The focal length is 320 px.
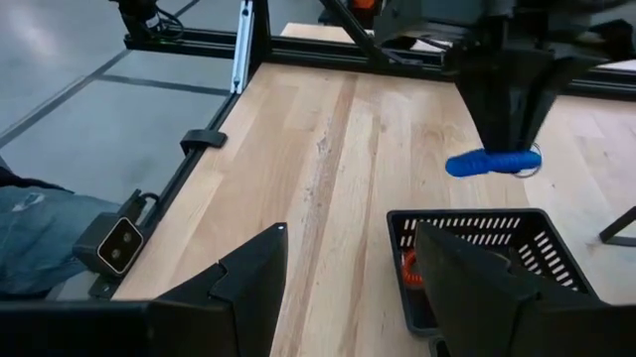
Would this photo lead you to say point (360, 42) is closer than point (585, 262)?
No

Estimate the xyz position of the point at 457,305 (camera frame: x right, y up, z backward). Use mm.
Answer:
(34, -31, -79)

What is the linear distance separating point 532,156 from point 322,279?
8.20 inches

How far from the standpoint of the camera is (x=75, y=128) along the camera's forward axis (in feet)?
5.824

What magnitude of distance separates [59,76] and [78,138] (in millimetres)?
780

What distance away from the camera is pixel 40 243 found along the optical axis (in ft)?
1.940

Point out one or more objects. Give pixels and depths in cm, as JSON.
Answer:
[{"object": "basket", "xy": [473, 229], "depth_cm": 31.9}]

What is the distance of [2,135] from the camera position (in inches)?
68.16

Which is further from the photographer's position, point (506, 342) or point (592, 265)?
point (592, 265)

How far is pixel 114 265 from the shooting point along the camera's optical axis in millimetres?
298

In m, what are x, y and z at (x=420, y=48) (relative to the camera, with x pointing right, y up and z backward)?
(0.192, 0.250, -0.606)

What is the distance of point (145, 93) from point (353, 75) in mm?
1883

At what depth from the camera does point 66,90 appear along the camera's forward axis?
2.036 metres

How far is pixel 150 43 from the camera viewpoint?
2.030ft

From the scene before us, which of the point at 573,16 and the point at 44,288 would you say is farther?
the point at 44,288

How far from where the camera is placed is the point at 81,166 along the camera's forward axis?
5.179 ft

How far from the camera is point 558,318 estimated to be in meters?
0.049

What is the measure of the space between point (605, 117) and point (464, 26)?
0.504m
